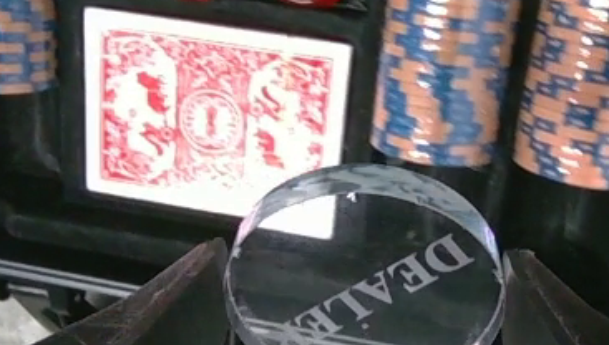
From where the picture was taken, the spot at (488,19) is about 7.7 in away.
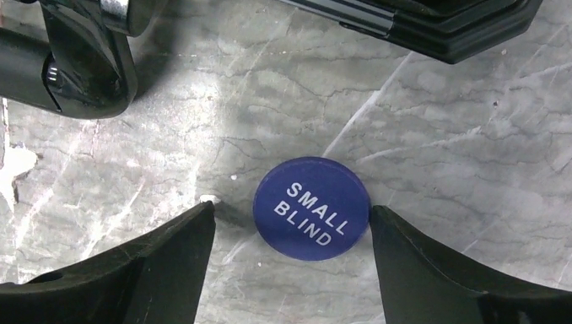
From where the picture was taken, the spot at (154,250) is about 3.8 in away.
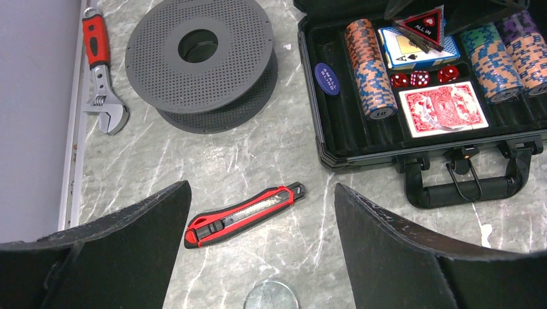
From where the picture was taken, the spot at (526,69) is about 13.2 in away.
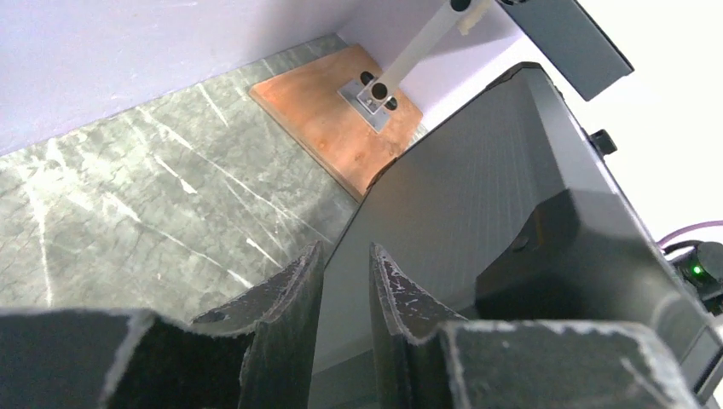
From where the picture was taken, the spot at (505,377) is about 1.2 in away.
